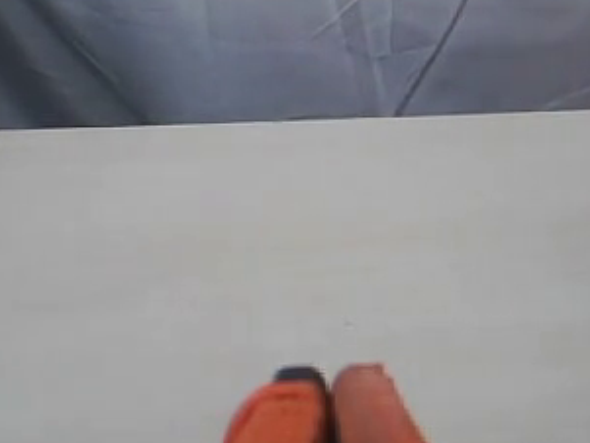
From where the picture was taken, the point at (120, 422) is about 16.6 inches away.
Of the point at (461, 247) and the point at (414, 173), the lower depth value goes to the point at (461, 247).
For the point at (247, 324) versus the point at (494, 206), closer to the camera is the point at (247, 324).
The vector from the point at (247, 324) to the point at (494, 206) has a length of 7.3 inches.
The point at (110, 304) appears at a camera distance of 19.8 inches.
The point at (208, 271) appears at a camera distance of 20.8 inches.
